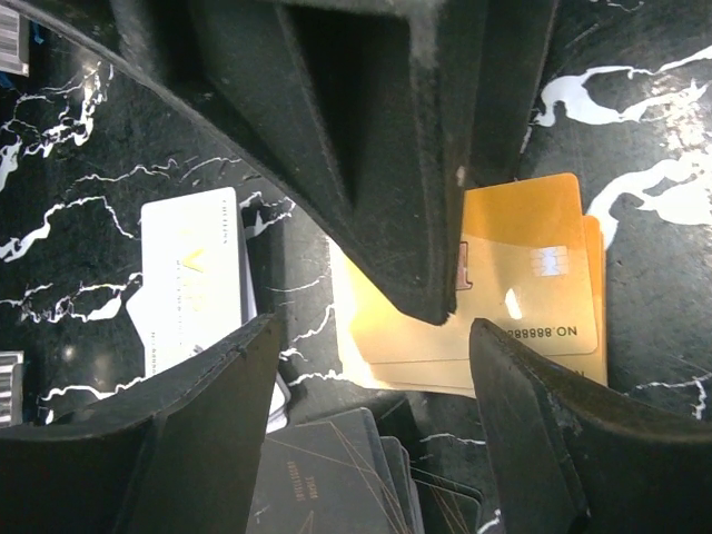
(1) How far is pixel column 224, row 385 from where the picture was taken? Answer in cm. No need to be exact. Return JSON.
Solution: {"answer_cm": 10}
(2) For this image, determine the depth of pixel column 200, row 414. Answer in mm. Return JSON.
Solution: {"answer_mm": 87}
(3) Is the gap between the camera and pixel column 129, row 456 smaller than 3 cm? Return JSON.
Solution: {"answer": false}
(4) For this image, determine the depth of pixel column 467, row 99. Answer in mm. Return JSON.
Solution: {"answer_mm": 78}
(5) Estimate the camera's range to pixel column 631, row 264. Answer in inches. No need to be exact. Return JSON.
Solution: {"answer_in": 6}
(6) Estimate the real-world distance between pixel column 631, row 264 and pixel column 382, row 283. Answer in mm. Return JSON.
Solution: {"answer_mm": 88}
